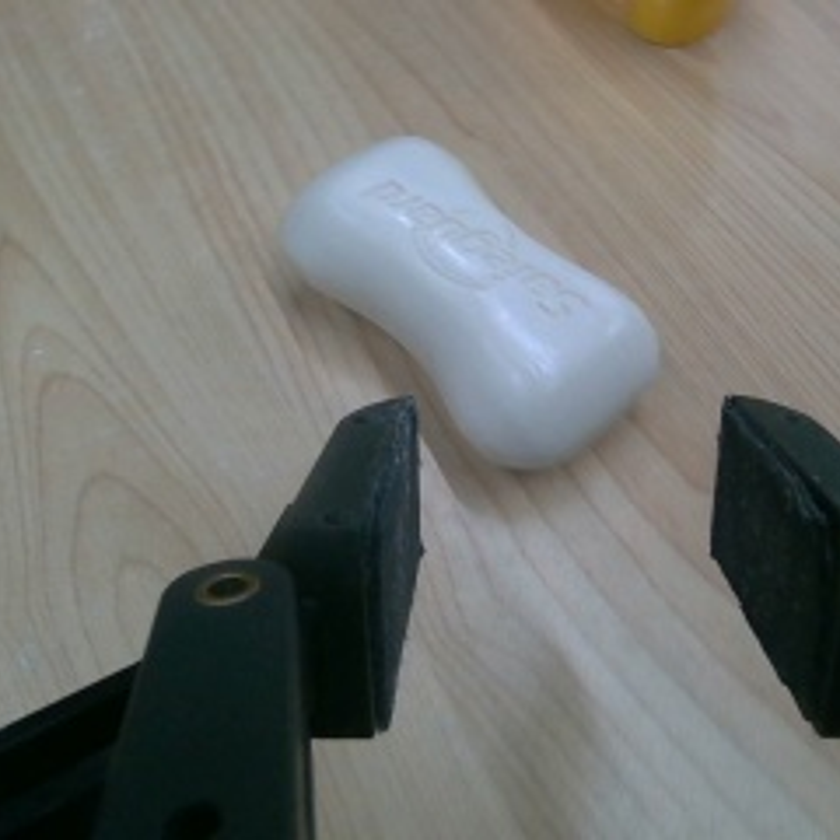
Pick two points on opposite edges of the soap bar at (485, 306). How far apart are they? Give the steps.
Physical span ≈ 8.7 cm
Endpoints: (340, 161), (605, 426)
Apparent span = √((605 - 340)² + (426 - 161)²) = 375 px
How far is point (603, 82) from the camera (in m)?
0.25
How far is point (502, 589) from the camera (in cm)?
16.2
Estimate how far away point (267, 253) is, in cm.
20.1
